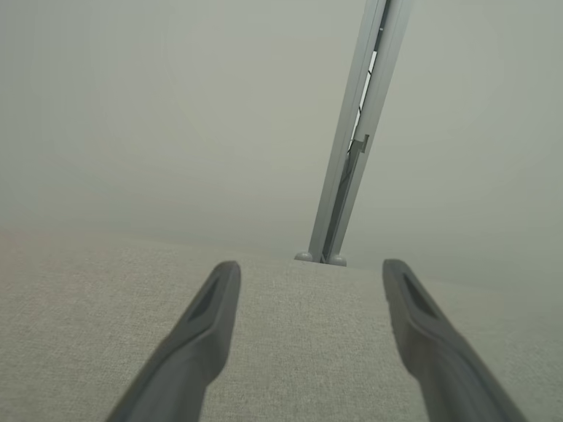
What is the direct line distance between point <242, 57> and point <475, 94> (inches)? Return JSON. -> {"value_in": 16.6}
I'm trying to tell which is farther from the camera, point <376, 284> or point <475, 94>. Return JSON. -> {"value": "point <475, 94>"}
Depth to point <92, 408>, please. Use inches. Return JSON. -> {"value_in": 8.6}
Let me know the depth of point <468, 113>. Use inches. Return JSON. -> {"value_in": 26.0}
From the camera, how far is point <509, 264> (inches)? Return JSON. -> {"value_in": 30.3}
Check: point <542, 332> nearer than 36 in to camera? Return JSON. -> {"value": true}
What distance is there between point <376, 284> and point <468, 113> (inches)? Return JSON. -> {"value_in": 16.8}
what depth is point <242, 57> at
Use inches. Return JSON. -> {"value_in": 24.8}
